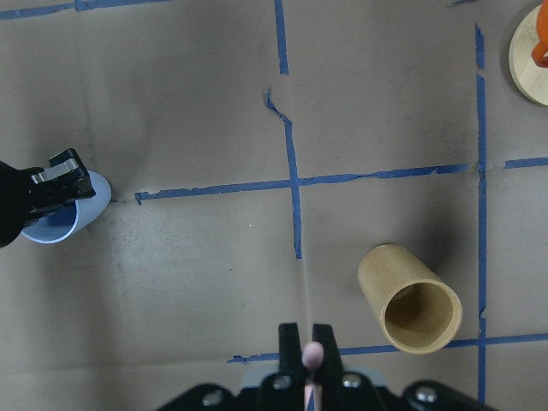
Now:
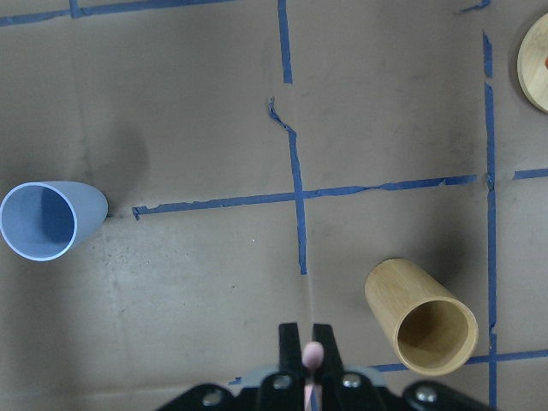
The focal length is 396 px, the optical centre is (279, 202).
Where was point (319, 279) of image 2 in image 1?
[314, 263]
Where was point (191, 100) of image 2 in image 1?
[190, 90]
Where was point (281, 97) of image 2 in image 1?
[277, 87]
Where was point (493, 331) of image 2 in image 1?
[483, 316]
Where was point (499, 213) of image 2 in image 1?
[490, 201]
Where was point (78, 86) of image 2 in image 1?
[82, 75]
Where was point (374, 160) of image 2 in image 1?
[368, 149]
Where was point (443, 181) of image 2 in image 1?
[435, 170]
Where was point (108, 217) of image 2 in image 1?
[111, 201]
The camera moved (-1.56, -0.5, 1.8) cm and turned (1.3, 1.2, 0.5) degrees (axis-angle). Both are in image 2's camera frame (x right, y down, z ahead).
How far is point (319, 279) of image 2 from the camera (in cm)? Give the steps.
Match in image 1: (314, 263)
Lens distortion: small
Without the rotation = (314, 263) rotated by (-1.3, -1.2, -0.5) degrees = (306, 272)
Disparity in x = 306 - 319 = -13 px
Pixels from centre = 306 - 279 = 27 px
Depth = (focal length * move right - pixels from centre * move ahead) / disparity = (396 * (-1.56) - 27 * 1.8) / (-13) = (-617.76 - 48.6) / (-13) = -666.36 / (-13) = 51.3 cm
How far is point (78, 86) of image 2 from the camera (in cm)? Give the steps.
Match in image 1: (82, 75)
Lens distortion: small
Without the rotation = (82, 75) rotated by (-1.3, -1.2, -0.5) degrees = (72, 85)
Disparity in x = 72 - 78 = -6 px, too small to triangulate
Depth ≈ 47.2 cm
